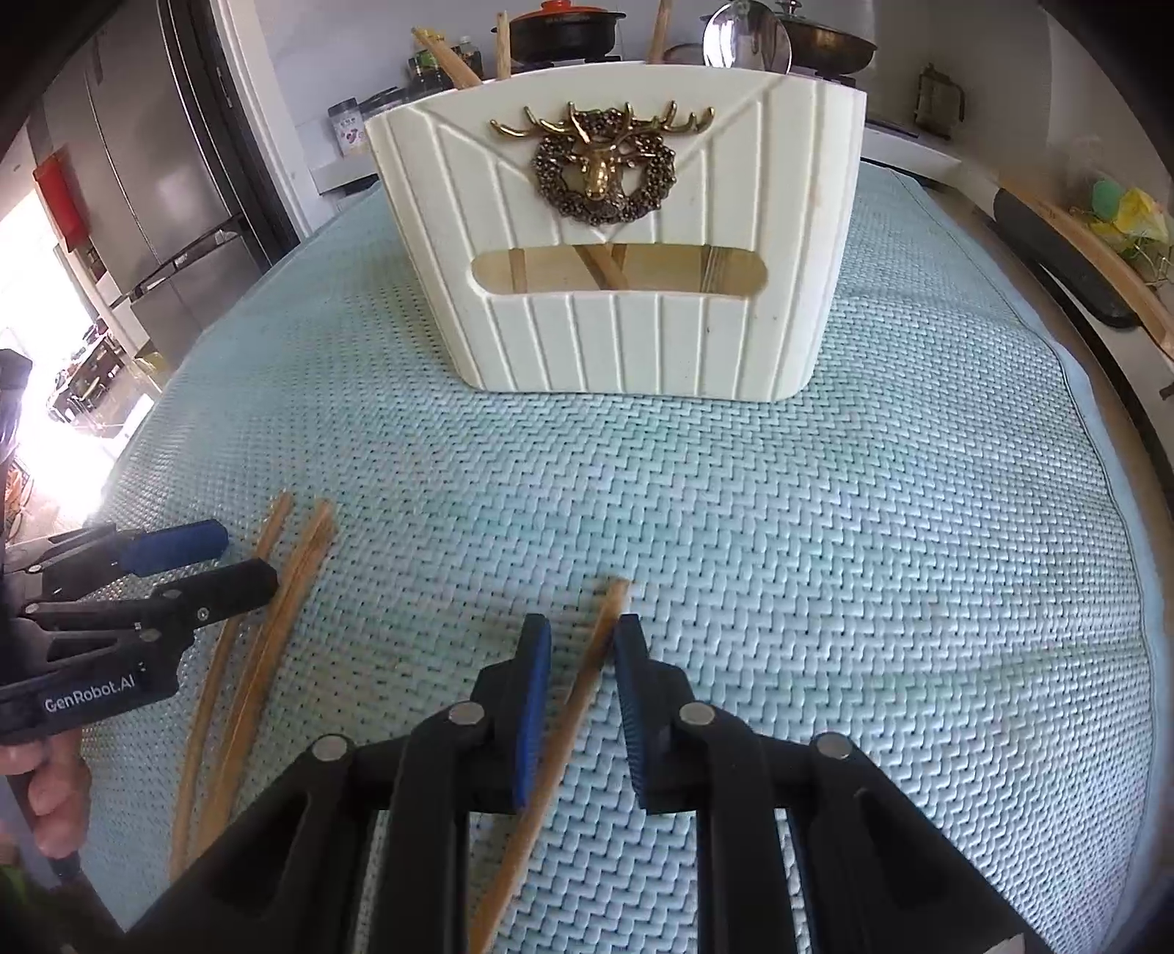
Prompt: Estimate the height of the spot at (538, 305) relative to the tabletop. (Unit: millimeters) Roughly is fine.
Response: 45

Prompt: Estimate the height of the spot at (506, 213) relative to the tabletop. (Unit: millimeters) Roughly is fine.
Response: 81

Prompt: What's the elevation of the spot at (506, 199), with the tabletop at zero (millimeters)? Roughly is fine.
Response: 86

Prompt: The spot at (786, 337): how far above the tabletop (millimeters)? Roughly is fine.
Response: 35

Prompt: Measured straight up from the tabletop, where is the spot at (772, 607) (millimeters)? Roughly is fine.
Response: 0

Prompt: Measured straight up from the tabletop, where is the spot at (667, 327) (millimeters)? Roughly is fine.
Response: 35

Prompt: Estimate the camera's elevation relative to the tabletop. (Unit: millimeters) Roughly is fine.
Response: 127

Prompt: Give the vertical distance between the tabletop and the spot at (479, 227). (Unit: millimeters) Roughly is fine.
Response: 78

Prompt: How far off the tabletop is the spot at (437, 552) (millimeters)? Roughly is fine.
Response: 0

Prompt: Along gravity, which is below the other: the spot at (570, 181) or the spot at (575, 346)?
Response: spot at (575, 346)

